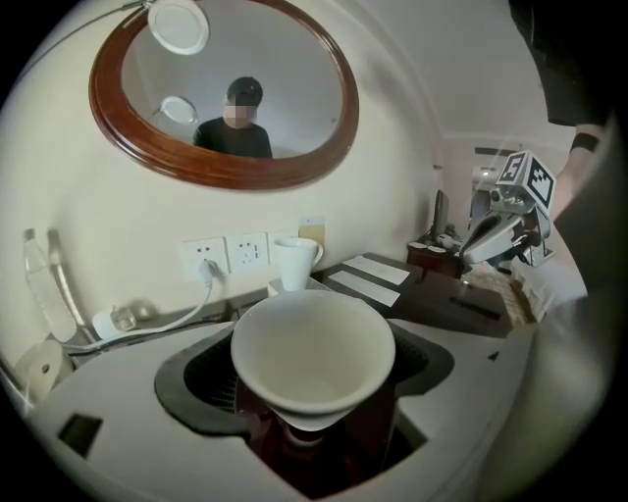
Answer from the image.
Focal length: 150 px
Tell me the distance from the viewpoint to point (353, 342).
8.2 centimetres
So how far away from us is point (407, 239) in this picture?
108.7 centimetres
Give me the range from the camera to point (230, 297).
31.9 centimetres
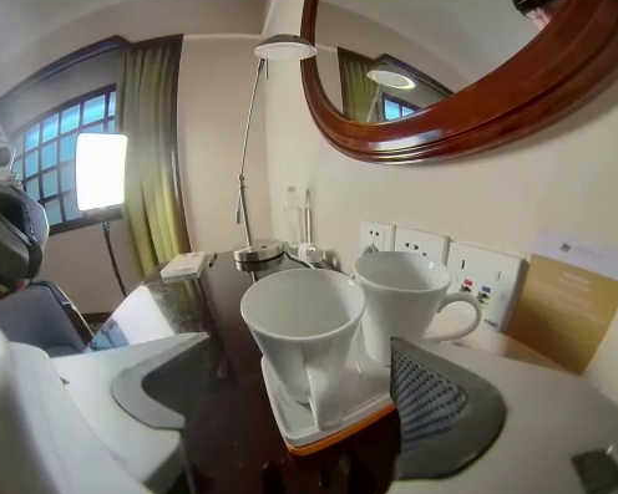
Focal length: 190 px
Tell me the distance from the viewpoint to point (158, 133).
93.3 centimetres
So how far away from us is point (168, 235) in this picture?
110.6 centimetres
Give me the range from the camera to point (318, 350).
9.2 centimetres
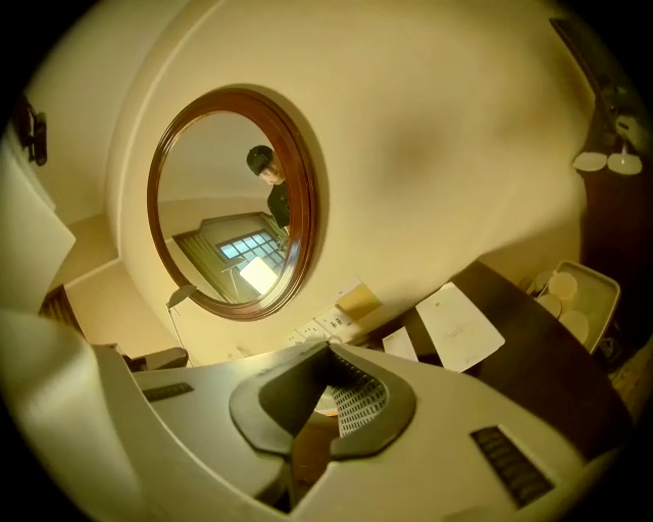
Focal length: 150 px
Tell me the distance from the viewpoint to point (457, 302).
28.5 centimetres
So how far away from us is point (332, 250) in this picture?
38.3 centimetres
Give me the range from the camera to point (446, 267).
34.5 centimetres
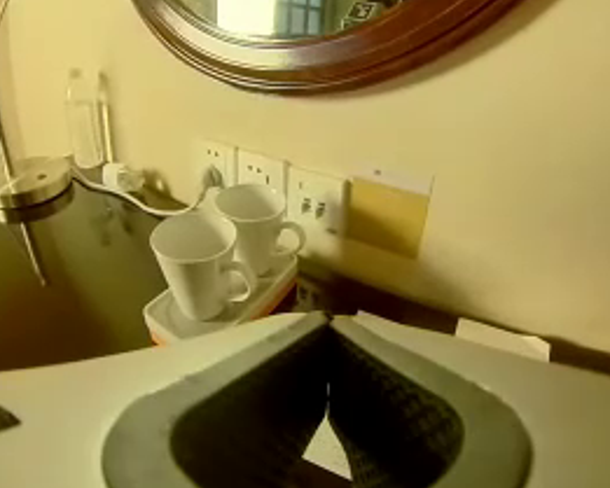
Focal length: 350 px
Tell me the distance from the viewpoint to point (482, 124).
32.6 centimetres
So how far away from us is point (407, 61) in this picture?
31.0 centimetres
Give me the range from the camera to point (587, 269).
34.0 centimetres
